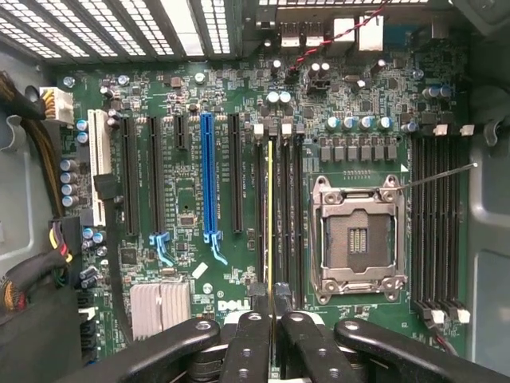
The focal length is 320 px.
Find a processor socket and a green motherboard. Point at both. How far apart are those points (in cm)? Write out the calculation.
Processor socket: pixel (358, 223), depth ≈ 24.8 cm
Green motherboard: pixel (163, 95), depth ≈ 24.2 cm
Offset across the image ≈ 18.2 cm
Depth offset = 24.8 - 24.2 = 0.6 cm
Distance = sqrt(offset across the image^2 + depth offset^2) = sqrt(18.2^2 + 0.6^2) = 18.2 cm
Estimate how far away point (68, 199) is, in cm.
23.7
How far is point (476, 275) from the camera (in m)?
0.247
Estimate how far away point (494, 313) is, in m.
0.232
